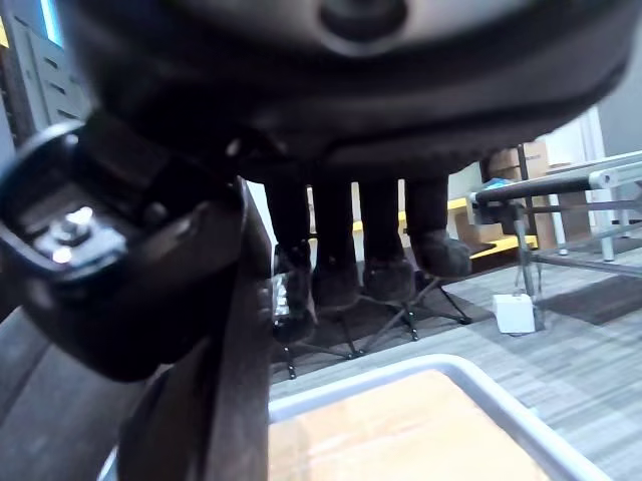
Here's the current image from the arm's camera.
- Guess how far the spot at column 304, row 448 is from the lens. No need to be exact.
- Roughly 12 inches
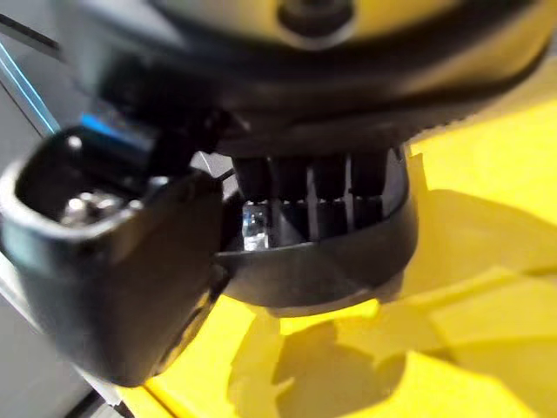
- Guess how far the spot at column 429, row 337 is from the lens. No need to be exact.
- Roughly 4 inches
